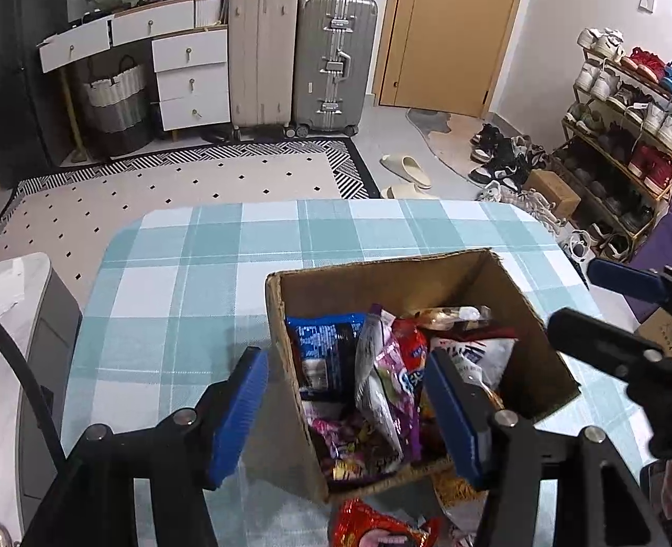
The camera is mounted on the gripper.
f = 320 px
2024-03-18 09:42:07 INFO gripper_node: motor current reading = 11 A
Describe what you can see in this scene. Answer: Black and blue gripper fingers reach over a table with a checked cloth, where an open carton holds colourful packets. Behind it are a patterned rug, white drawers, suitcases and a wooden door. Shoes fill a rack on the right and are also scattered on the floor.
When you look at this photo, can you tell me which of the two, the checked table at pixel <171, 277> or the cardboard box at pixel <506, 277>, is positioned farther away from the camera that took it? Answer: checked table
Guess how far the purple snack bag at pixel <386, 392> is from the lens. (in centimeters) Answer: 22.2
If I'm looking through this camera, how far away is the point at <190, 40> (centimeters)? Answer: 123.2
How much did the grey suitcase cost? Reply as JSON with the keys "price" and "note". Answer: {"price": null, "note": "The photo can't show what the suitcase cost."}
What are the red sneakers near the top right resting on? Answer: A shoe rack.
Next: the blue packet at pixel <323, 350> or the point at <200, 150>, which is closer to the camera? Answer: blue packet at pixel <323, 350>
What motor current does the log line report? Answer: The log line reports a motor current of 11 A.
